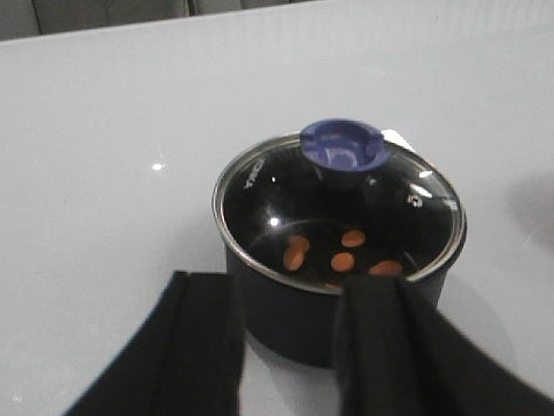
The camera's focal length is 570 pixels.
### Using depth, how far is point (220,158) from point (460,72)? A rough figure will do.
approximately 36 centimetres

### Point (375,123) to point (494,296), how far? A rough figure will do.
approximately 26 centimetres

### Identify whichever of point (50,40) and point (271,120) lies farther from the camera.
point (50,40)

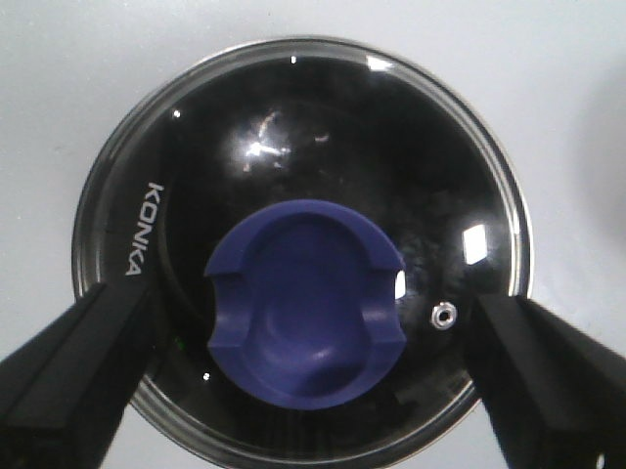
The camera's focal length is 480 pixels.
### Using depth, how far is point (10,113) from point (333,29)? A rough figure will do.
approximately 18 centimetres

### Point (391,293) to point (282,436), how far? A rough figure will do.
approximately 9 centimetres

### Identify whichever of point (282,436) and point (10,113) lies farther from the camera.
point (10,113)

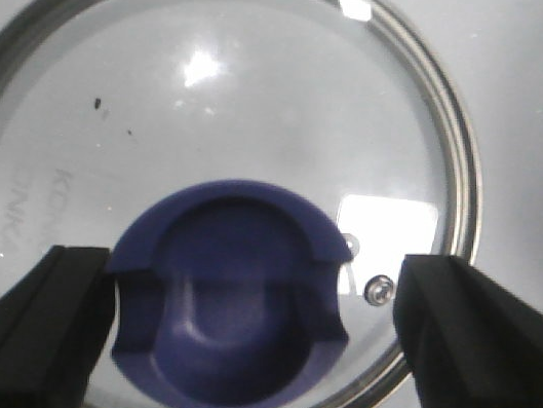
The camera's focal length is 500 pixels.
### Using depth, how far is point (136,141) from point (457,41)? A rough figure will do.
approximately 11 centimetres

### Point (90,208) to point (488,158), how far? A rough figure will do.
approximately 14 centimetres

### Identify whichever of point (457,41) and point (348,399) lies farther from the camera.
point (348,399)

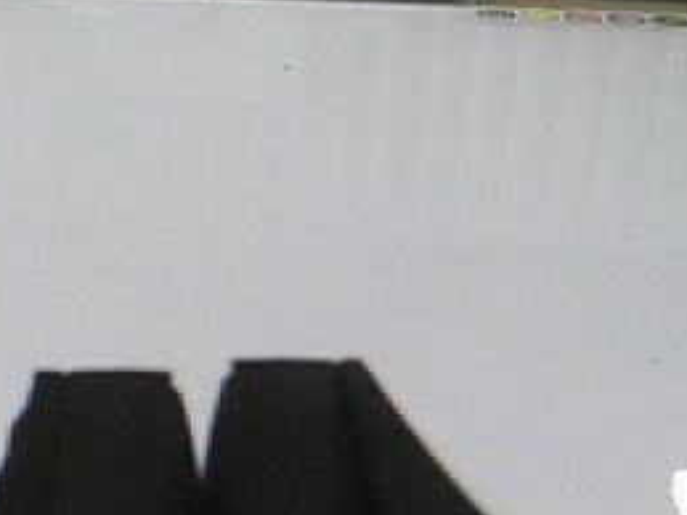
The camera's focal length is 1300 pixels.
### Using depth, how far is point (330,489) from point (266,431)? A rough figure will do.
approximately 1 centimetre

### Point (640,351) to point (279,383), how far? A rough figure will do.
approximately 41 centimetres

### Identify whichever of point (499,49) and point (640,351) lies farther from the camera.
point (499,49)

